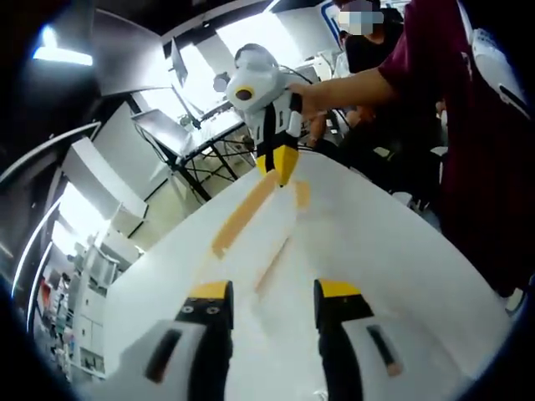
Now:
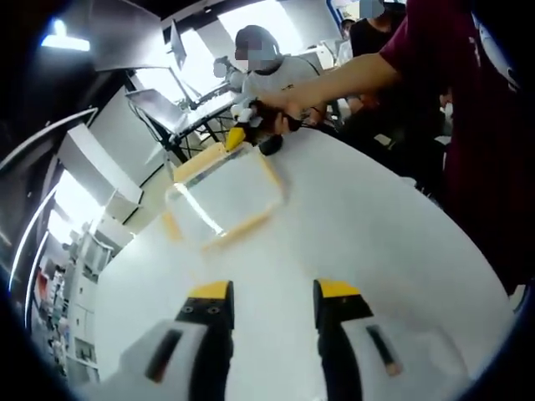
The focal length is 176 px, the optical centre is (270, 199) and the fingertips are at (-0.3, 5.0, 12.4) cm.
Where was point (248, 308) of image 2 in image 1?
[252, 314]
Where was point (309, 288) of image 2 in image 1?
[310, 289]
